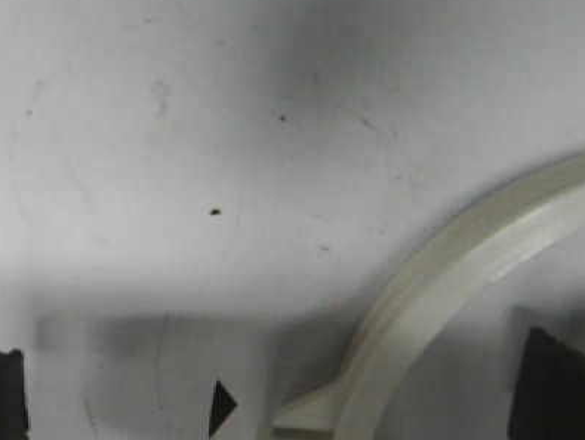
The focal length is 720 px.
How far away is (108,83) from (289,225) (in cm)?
4.0

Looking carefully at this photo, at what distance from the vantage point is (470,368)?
13.2 cm

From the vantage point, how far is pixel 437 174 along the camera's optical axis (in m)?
0.126

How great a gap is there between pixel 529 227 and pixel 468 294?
0.014 m

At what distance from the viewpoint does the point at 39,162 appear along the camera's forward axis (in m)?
0.129

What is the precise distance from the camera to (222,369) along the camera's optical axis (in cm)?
13.4

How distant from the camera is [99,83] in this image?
126mm

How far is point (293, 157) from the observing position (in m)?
0.127

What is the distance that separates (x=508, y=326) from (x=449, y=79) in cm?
4.5

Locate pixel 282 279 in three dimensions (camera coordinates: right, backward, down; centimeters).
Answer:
(-0.2, -13.0, 1.1)

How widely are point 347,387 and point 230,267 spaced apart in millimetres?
29

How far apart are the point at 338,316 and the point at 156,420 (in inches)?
1.57

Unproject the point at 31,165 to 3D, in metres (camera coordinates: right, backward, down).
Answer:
(-0.047, -0.129, -0.010)

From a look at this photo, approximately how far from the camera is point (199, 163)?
12.8 cm

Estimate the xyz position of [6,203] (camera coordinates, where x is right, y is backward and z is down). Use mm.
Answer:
(-52, -130, -3)

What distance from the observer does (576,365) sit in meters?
0.096

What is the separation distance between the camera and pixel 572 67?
4.84 inches

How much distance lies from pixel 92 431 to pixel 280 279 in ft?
0.153
